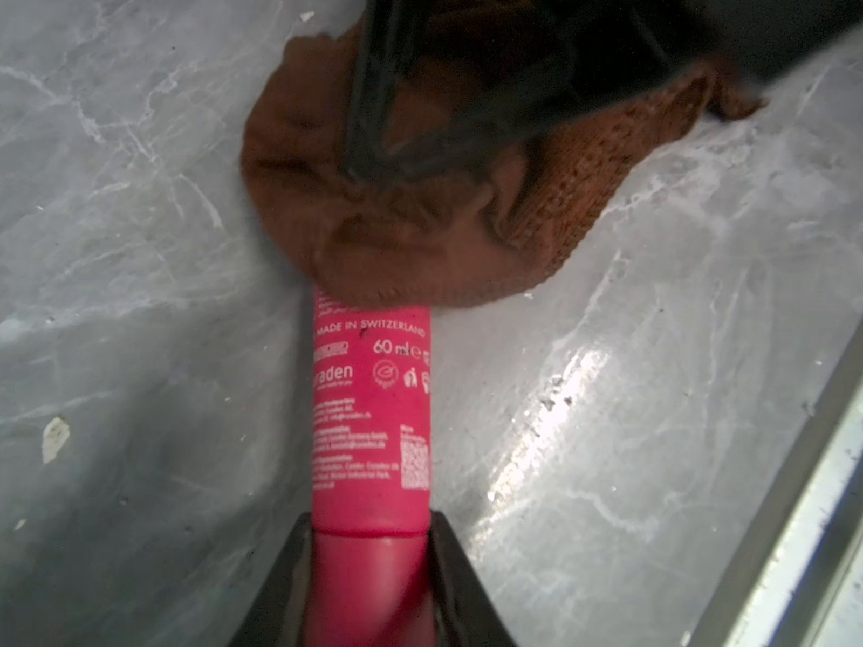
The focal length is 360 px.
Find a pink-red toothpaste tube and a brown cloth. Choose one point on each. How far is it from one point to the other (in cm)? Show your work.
Pink-red toothpaste tube: at (368, 607), depth ≈ 7.8 cm
Brown cloth: at (461, 236), depth ≈ 10.8 cm
Gap in the image plane ≈ 8.6 cm
Depth gap = 10.8 − 7.8 = 3.0 cm
Straight-line distance = √(gap in the image plane² + depth gap²) = √(8.6² + 3.0²) = 9.1 cm
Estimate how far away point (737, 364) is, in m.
0.126
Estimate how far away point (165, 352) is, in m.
0.126
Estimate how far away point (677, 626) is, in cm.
10.9
